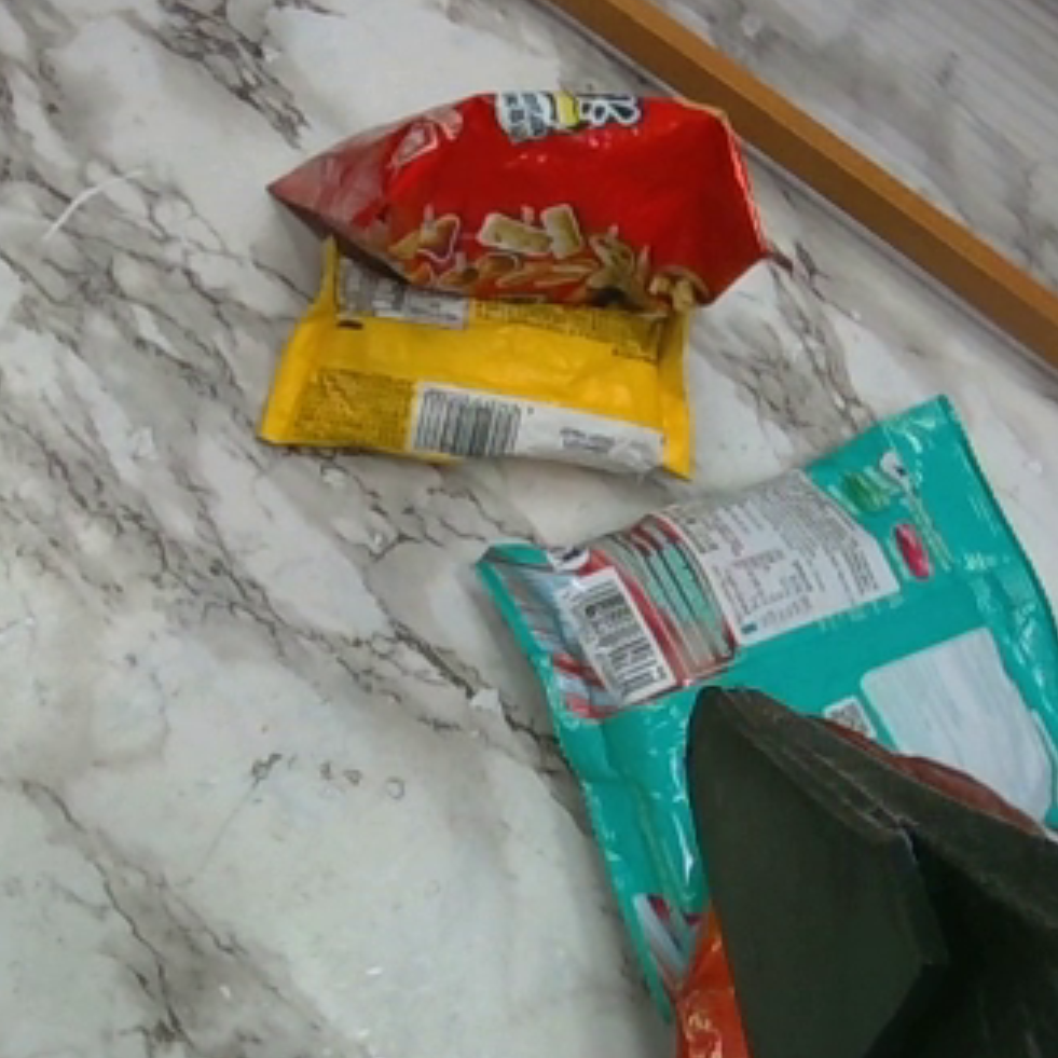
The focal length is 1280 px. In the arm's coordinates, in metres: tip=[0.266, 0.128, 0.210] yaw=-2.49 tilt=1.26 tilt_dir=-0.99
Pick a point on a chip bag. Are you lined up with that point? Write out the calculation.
Chip bag: at (519, 195)
Going straight down, the gripper lands at: (186, 897)
Gap right in the image ≈ 0.071 m
Gap up in the image ≈ 0.165 m
Image right, in the arm's axes = (cos(yaw), sin(yaw)) = (cos(-2.49), sin(-2.49)) = (-0.795, -0.606)
Image up, in the arm's axes = (-sin(yaw), cos(yaw)) = (0.606, -0.795)
Move = gap right × image right + gap up × image up = 0.071 × (-0.795, -0.606) + 0.165 × (0.606, -0.795) = (0.044, -0.174) m
New position = tip + move = (0.266, 0.128) + (0.044, -0.174) = (0.310, -0.046) m
Length of the move = √(0.044² + (-0.174)²) = 0.179 m
Lined up (within 0.02 m)? 0.179 ≥ 0.02, so no
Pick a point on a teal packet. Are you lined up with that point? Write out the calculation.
Teal packet: at (865, 590)
Going straight down, the gripper lands at: (186, 897)
Gap right in the image ≈ 0.185 m
Gap up in the image ≈ 0.083 m
Image right, in the arm's axes = (cos(yaw), sin(yaw)) = (cos(-2.49), sin(-2.49)) = (-0.795, -0.606)
Image up, in the arm's axes = (-sin(yaw), cos(yaw)) = (0.606, -0.795)
Move = gap right × image right + gap up × image up = 0.185 × (-0.795, -0.606) + 0.083 × (0.606, -0.795) = (-0.097, -0.178) m
New position = tip + move = (0.266, 0.128) + (-0.097, -0.178) = (0.169, -0.050) m
Length of the move = √((-0.097)² + (-0.178)²) = 0.203 m
Lined up (within 0.02 m)? 0.203 ≥ 0.02, so no
